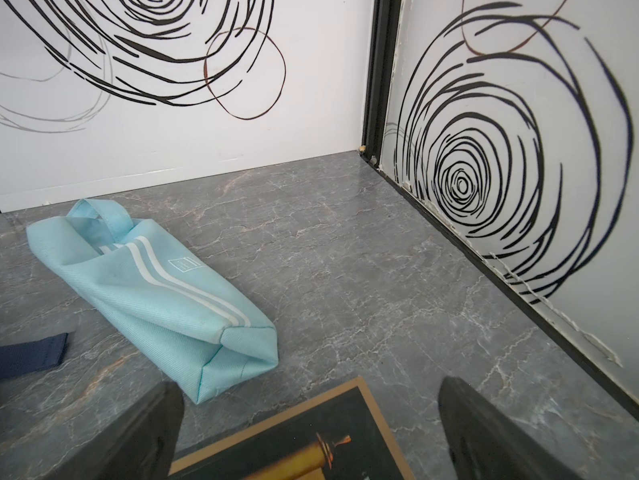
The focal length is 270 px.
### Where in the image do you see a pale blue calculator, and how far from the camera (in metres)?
I don't see a pale blue calculator.

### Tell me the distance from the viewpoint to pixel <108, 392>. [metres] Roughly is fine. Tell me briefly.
Pixel <108, 392> sits about 0.19 m away.

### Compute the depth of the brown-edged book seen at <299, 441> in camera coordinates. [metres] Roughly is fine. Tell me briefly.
Roughly 0.16 m.

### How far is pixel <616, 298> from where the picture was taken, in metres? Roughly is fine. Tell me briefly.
Roughly 0.23 m from the viewpoint.

